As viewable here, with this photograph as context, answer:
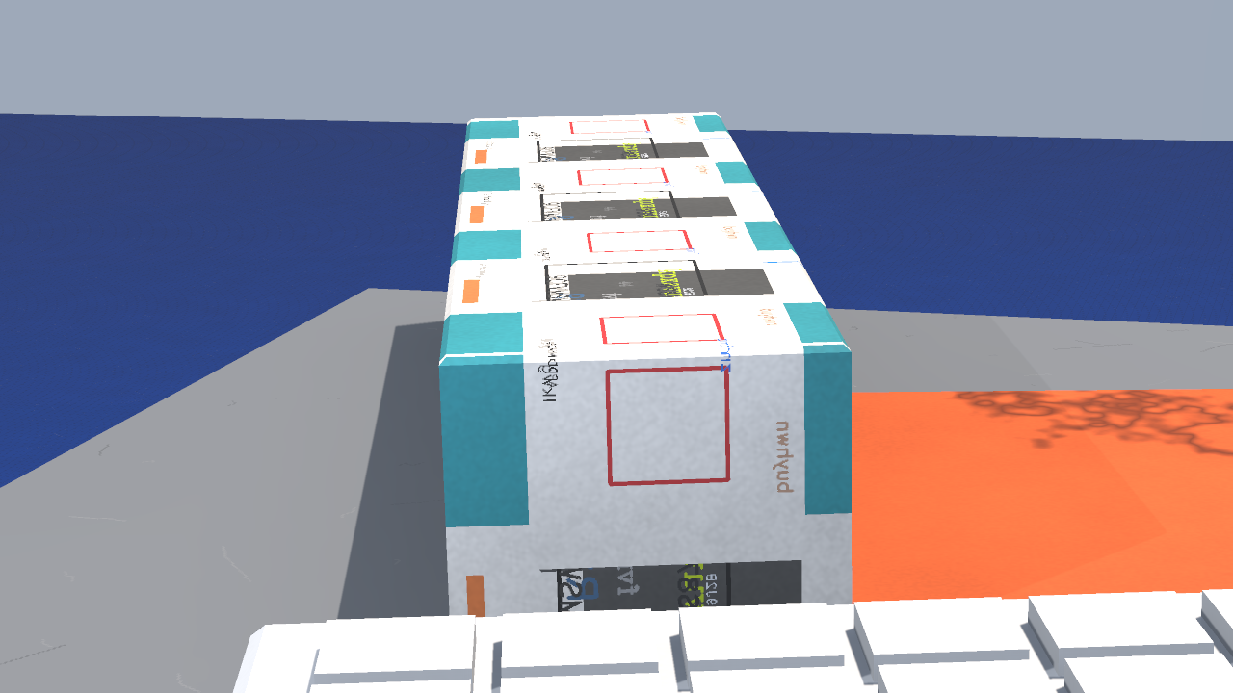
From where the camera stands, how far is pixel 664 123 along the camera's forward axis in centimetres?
46.2

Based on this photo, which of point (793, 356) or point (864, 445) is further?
point (864, 445)

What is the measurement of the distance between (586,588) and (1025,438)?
115mm

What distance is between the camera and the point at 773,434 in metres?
0.293

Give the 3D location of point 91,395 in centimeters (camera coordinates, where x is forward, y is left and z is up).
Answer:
(294.7, 62.2, -5.8)

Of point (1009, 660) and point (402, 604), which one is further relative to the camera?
point (402, 604)

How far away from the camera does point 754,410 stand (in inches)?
11.50

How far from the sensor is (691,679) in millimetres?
248

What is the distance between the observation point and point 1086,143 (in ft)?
14.954

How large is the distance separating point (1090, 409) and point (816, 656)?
0.533 ft

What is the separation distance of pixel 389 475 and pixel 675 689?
0.437ft

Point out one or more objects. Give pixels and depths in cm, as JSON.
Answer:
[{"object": "box", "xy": [636, 378], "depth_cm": 29.1}]

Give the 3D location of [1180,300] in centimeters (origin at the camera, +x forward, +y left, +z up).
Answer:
(329.3, -74.7, 6.1)

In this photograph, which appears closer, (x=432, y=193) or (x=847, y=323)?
(x=847, y=323)

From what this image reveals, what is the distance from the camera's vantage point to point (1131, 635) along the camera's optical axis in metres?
0.257

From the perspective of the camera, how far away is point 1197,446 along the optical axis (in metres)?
0.382

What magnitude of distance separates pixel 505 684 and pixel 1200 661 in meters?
0.070

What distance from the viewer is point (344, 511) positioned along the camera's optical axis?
36.3 centimetres
